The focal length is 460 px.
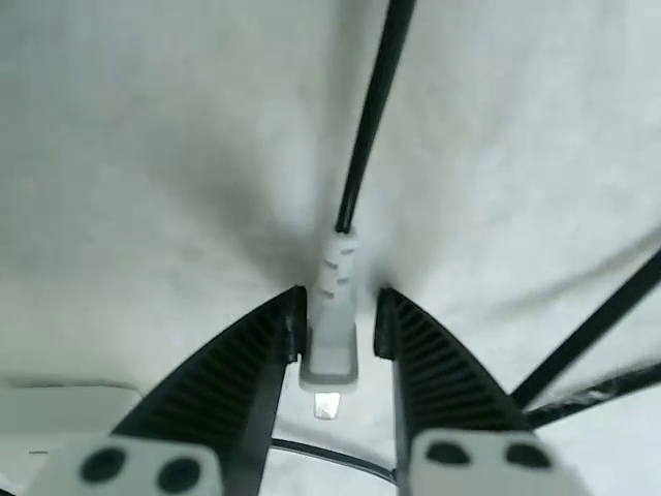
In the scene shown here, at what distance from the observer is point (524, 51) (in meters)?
0.084

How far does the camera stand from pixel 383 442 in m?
0.159

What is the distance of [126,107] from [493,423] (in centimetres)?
9.4

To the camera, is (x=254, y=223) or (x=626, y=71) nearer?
(x=626, y=71)

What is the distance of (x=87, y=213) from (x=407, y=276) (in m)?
0.079

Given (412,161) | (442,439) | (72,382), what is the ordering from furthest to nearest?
(72,382) → (412,161) → (442,439)

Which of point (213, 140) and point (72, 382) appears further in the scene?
point (72, 382)

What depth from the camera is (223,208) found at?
108mm

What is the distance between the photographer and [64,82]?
94mm

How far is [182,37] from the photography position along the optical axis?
0.087 meters

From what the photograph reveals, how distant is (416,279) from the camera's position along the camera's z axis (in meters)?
0.116

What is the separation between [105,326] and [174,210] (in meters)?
0.049

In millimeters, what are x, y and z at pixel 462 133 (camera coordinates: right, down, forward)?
(24, -23, 94)

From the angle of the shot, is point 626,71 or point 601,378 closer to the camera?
point 626,71

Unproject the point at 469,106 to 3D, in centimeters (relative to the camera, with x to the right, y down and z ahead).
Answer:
(2.5, -2.7, 9.1)

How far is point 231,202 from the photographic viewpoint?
0.107 m

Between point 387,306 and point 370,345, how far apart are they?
0.023 meters

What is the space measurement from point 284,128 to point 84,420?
11.1cm

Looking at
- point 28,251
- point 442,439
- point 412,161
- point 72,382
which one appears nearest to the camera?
point 442,439

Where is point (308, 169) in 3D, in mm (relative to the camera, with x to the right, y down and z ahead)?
(-7, -17, 101)

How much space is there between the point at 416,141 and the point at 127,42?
59 millimetres

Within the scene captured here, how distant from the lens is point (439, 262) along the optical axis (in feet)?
0.369

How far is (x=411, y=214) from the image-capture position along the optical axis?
10.5cm
